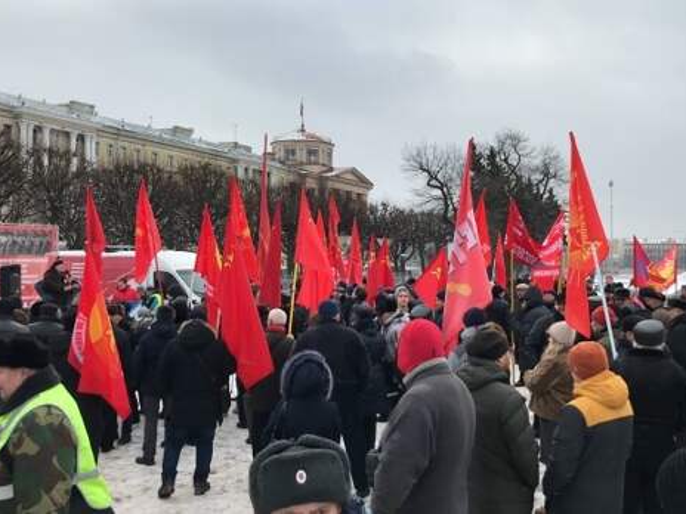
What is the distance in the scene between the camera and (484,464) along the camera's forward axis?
4402mm

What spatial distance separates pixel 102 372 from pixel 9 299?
2.46 m

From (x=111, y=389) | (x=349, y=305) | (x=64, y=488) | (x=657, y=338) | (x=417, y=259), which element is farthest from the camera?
(x=417, y=259)

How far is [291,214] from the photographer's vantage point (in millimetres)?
56655

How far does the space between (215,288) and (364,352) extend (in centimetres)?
288

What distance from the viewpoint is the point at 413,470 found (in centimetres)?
375

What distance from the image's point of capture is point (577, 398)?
178 inches

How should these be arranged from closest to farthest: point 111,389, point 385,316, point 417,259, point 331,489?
point 331,489
point 111,389
point 385,316
point 417,259

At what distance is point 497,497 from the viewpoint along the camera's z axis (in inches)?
172

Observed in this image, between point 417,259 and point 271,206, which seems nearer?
point 271,206

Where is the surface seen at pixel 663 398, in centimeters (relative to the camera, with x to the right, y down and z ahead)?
(209, 92, 509)

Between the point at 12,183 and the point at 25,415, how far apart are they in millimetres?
34089

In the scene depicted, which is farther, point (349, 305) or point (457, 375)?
point (349, 305)

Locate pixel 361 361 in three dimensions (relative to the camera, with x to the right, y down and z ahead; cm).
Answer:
(17, 97, 739)

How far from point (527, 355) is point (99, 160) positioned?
69403mm

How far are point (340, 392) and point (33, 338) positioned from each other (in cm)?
415

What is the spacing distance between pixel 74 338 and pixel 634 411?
4.70m

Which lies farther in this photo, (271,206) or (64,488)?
(271,206)

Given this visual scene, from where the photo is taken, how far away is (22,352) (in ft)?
11.6

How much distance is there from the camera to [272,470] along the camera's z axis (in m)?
2.26

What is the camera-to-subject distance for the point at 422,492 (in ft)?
12.8

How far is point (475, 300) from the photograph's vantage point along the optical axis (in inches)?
258

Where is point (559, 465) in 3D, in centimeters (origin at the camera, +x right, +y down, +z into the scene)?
(120, 116, 434)
